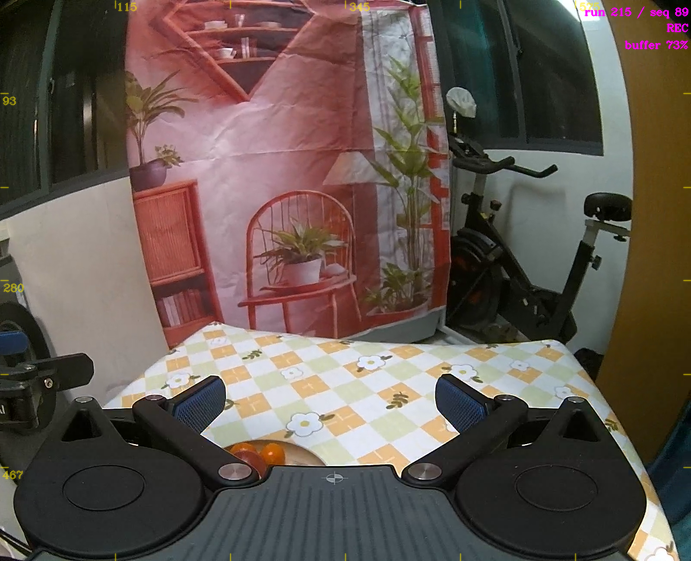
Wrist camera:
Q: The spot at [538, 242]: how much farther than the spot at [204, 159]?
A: It's 43.7 cm deeper.
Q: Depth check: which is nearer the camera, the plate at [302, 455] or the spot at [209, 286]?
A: Closer: the plate at [302, 455]
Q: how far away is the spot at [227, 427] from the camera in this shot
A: Maybe 47.4 cm.
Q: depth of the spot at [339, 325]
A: Roughly 128.0 cm from the viewpoint.
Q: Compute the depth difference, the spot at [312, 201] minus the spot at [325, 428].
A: The spot at [312, 201] is 61.2 cm farther back.
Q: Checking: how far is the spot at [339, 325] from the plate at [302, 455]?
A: About 89.9 cm apart.
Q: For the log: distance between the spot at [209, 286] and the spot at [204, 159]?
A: Just about 40.9 cm.
